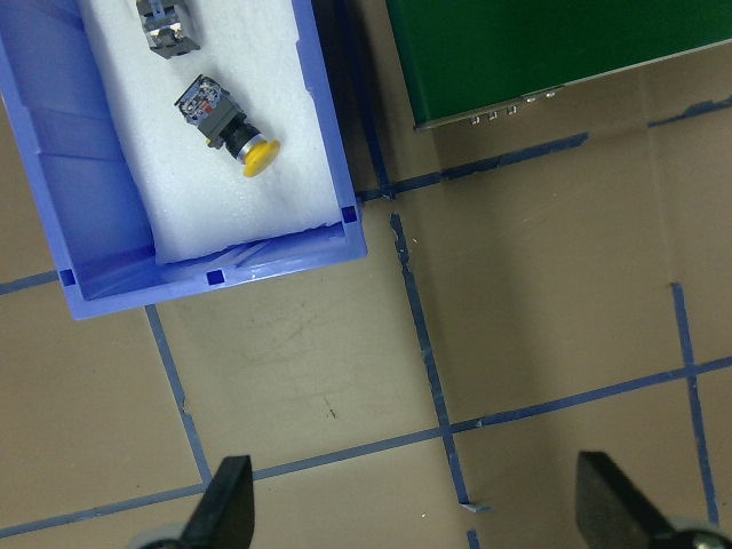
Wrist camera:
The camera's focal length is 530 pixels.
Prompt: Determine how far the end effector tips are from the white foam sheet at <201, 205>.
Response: 346 millimeters

